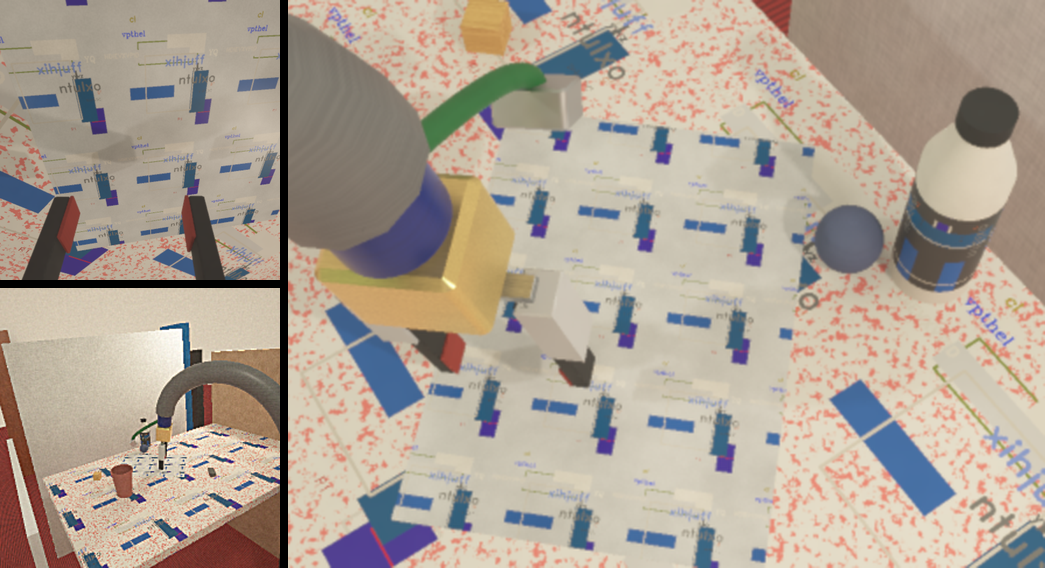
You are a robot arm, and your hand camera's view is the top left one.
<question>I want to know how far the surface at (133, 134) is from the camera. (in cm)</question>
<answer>14.0 cm or so.</answer>
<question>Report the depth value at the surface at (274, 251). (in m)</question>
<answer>About 0.255 m.</answer>
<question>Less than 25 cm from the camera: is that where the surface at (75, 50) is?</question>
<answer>yes</answer>
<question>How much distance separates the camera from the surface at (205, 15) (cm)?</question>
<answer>Maybe 10.9 cm.</answer>
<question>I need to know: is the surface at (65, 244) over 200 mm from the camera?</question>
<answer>no</answer>
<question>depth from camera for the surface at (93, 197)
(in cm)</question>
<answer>I'd say 16.5 cm.</answer>
